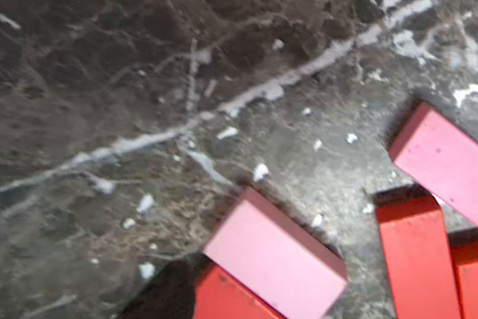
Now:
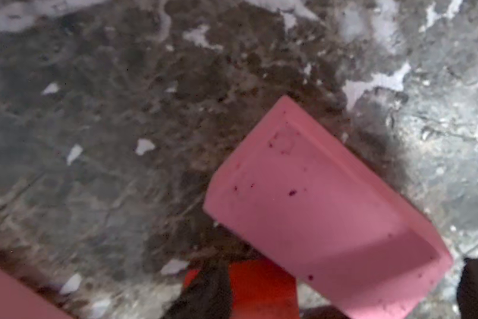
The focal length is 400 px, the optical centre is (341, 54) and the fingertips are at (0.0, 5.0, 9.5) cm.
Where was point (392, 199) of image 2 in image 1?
out of view
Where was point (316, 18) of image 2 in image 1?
[435, 58]
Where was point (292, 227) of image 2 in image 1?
[440, 169]
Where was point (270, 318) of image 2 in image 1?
[429, 226]
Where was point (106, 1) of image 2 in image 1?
[332, 63]
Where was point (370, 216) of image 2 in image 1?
out of view
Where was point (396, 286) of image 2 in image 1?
out of view
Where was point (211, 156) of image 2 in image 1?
[385, 140]
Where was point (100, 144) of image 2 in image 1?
[330, 139]
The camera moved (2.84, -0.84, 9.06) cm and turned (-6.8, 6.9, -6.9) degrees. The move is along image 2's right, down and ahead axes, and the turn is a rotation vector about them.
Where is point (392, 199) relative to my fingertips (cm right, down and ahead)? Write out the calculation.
Match in image 1: out of view, so can't triangulate
Estimated depth ≈ 10.5 cm
Right of the camera ≈ 1.3 cm
Down from the camera ≈ 3.6 cm
Offset = (right, down, depth) - fingertips = (1.3, 3.6, 10.5) - (0.0, 5.0, 9.5) = (1.3, -1.4, 1.0) cm
Would closing now pinch that exact spot? no
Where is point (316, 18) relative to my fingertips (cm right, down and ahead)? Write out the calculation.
Match in image 1: (435, 58)
Lens distortion: small
Corrected for the turn = (435, 58) rotated by (6.8, -6.9, 6.9) degrees = (387, 19)
Parallax in x = 387 - 316 = 71 px
Pixels from centre = 387 - 341 = 46 px
Depth = (focal length · move right - pixels from centre · move ahead) / parallax = (400 · 2.84 - 46 · 9.06) / 71 = (1136 - 416.76) / 71 = 719.24 / 71 = 10.1 cm
Right of the camera = (x - centre x) · depth / focal length = (316 - 341) · 10.1 / 400 = -0.6 cm
Down from the camera = (y - centre y) · depth / focal length = (18 - 54) · 10.1 / 400 = -0.9 cm
Offset = (right, down, depth) - fingertips = (-0.6, -0.9, 10.1) - (0.0, 5.0, 9.5) = (-0.6, -5.9, 0.6) cm
Would closing now pinch that exact spot? no
